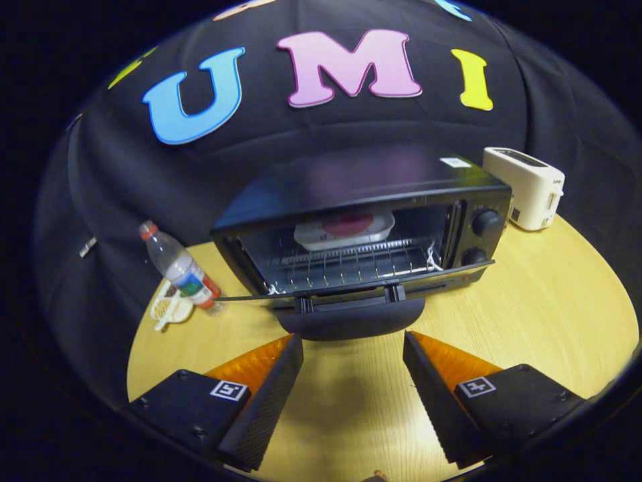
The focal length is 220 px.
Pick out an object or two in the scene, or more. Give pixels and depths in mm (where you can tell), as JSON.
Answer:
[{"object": "toaster oven", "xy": [362, 227], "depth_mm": 329}, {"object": "small white sticker", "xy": [455, 162]}, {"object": "clear plastic bottle", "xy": [179, 267]}]

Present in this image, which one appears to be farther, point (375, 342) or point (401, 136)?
point (401, 136)

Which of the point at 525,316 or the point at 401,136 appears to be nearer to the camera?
the point at 525,316

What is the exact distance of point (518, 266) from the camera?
0.26 m

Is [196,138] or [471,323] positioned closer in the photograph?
[471,323]

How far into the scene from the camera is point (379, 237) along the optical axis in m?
0.31

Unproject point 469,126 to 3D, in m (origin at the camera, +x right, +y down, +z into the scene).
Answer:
(0.456, -0.440, 0.496)

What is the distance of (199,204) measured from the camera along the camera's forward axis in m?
0.62

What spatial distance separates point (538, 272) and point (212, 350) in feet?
1.88

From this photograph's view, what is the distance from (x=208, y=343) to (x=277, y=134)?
0.56 meters

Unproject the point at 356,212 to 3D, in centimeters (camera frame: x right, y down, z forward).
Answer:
(3.1, -2.9, 18.9)

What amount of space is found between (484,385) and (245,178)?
0.67 m

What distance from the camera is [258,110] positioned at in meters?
0.46

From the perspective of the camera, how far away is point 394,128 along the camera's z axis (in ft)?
1.69

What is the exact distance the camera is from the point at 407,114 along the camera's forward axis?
0.48 meters

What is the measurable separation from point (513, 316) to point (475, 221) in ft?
0.61

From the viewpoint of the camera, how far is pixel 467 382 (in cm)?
5.7

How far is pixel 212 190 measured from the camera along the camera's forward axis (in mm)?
594
